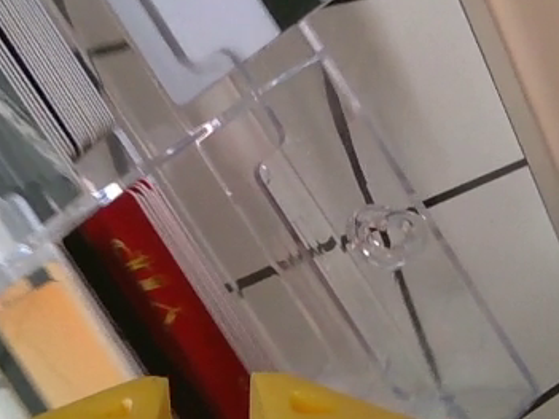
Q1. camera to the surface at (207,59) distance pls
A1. approx. 13.9 centimetres

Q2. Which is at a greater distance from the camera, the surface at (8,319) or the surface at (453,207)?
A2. the surface at (453,207)

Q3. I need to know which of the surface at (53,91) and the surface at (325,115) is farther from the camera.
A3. the surface at (325,115)

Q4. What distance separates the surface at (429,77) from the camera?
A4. approx. 30.4 centimetres

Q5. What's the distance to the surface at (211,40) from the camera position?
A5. approx. 13.8 centimetres

